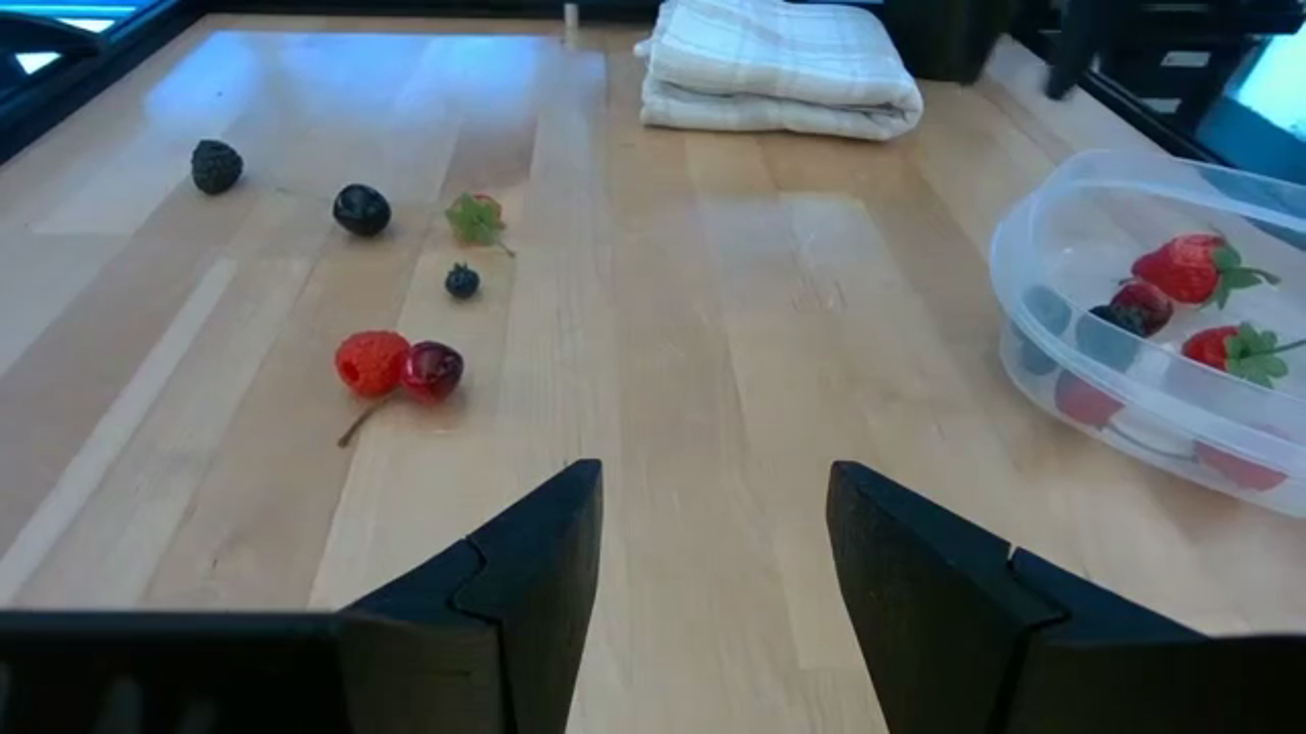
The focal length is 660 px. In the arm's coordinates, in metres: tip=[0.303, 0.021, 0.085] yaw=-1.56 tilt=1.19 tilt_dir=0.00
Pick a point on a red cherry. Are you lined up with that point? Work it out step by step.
Red cherry: at (433, 365)
Where the gripper would land if lowered straight down: (687, 715)
Gap right in the picture: about -0.091 m
Gap up in the picture: about 0.111 m
Picture right, in the arm's axes = (cos(yaw), sin(yaw)) = (cos(-1.56), sin(-1.56)) = (0.011, -1.000)
Picture up, in the arm's axes = (-sin(yaw), cos(yaw)) = (1.000, 0.011)
Move = gap right * picture right + gap up * picture up = -0.091 * (0.011, -1.000) + 0.111 * (1.000, 0.011) = (0.110, 0.092) m
New position = tip + move = (0.303, 0.021) + (0.110, 0.092) = (0.413, 0.113) m
Distance to move = sqrt(0.110^2 + 0.092^2) = 0.143 m
Lined up (within 0.02 m)? 0.143 >= 0.02, so no
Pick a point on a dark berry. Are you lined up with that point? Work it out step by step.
Dark berry: at (215, 160)
Where the gripper would land if lowered straight down: (687, 715)
Gap right in the picture: about -0.239 m
Gap up in the picture: about 0.256 m
Picture right, in the arm's axes = (cos(yaw), sin(yaw)) = (cos(-1.56), sin(-1.56)) = (0.011, -1.000)
Picture up, in the arm's axes = (-sin(yaw), cos(yaw)) = (1.000, 0.011)
Move = gap right * picture right + gap up * picture up = -0.239 * (0.011, -1.000) + 0.256 * (1.000, 0.011) = (0.253, 0.242) m
New position = tip + move = (0.303, 0.021) + (0.253, 0.242) = (0.556, 0.263) m
Distance to move = sqrt(0.253^2 + 0.242^2) = 0.350 m
Lined up (within 0.02 m)? 0.350 >= 0.02, so no
